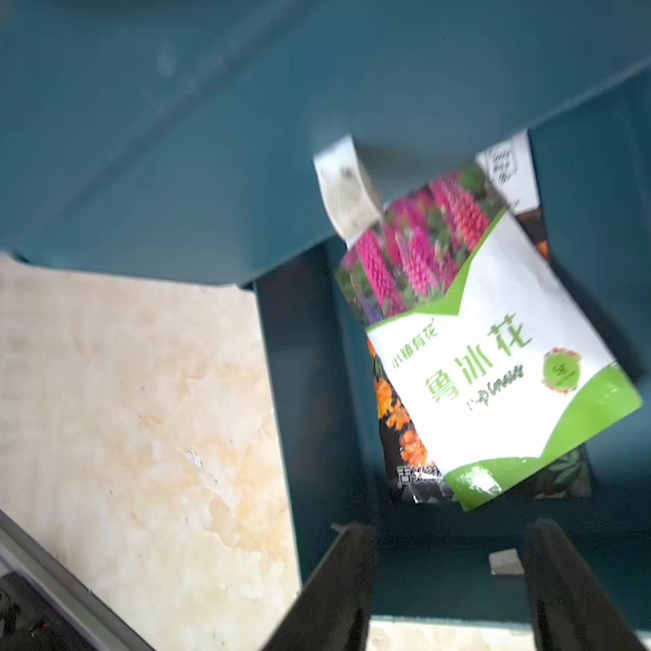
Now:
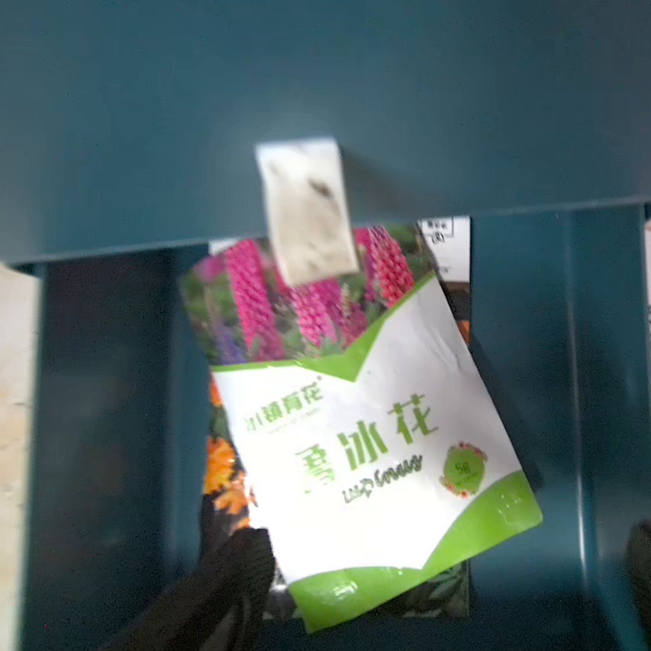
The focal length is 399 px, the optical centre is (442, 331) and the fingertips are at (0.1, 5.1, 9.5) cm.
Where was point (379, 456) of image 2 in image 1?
[488, 371]
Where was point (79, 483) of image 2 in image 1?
[308, 420]
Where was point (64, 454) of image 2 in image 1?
[296, 404]
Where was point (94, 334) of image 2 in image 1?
[294, 322]
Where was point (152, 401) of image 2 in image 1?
[335, 357]
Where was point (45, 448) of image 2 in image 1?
[283, 405]
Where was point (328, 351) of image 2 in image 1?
[434, 297]
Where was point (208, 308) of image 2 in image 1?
[354, 287]
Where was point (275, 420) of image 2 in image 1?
[410, 356]
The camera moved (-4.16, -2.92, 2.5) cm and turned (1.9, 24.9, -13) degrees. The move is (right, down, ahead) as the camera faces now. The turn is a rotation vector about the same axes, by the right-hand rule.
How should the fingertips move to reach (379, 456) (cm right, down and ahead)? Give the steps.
Match in image 1: (488, 371)
Lens distortion: small
Without the rotation = (488, 371) rotated by (-1.9, -24.9, 13) degrees = (299, 376)
Disparity in x = 299 - 379 = -80 px
Pixels from centre = 299 - 442 = -143 px
Depth = (focal length * move right - pixels from centre * move ahead) / disparity = (399 * (-4.16) - (-143) * 2.5) / (-80) = (-1659.84 - (-357.5)) / (-80) = -1302.34 / (-80) = 16.3 cm
Right of the camera: about -2.5 cm
Down from the camera: about 4.7 cm
Offset = (right, down, depth) - fingertips = (-2.5, 4.7, 16.3) - (0.1, 5.1, 9.5) = (-2.6, -0.4, 6.8) cm
Would the fingertips close on that exact spot? no
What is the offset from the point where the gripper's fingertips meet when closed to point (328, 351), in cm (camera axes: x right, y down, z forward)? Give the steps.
Match in image 1: (434, 297)
Lens distortion: small
Without the rotation = (434, 297) rotated by (-1.9, -24.9, 13) degrees = (257, 285)
Disparity in x = 257 - 328 = -71 px
Pixels from centre = 257 - 442 = -185 px
Depth = (focal length * move right - pixels from centre * move ahead) / disparity = (399 * (-4.16) - (-185) * 2.5) / (-71) = (-1659.84 - (-462.5)) / (-71) = -1197.34 / (-71) = 16.9 cm
Right of the camera = (x - centre x) * depth / focal length = (328 - 442) * 16.9 / 399 = -4.8 cm
Down from the camera = (y - centre y) * depth / focal length = (351 - 331) * 16.9 / 399 = 0.8 cm
Offset = (right, down, depth) - fingertips = (-4.8, 0.8, 16.9) - (0.1, 5.1, 9.5) = (-4.9, -4.3, 7.4) cm
Would the fingertips close on that exact spot? no
